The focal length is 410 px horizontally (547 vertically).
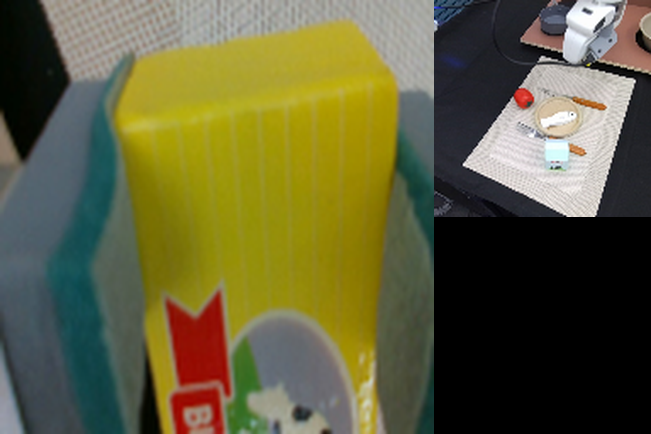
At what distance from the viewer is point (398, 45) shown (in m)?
0.15

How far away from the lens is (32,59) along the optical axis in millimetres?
149
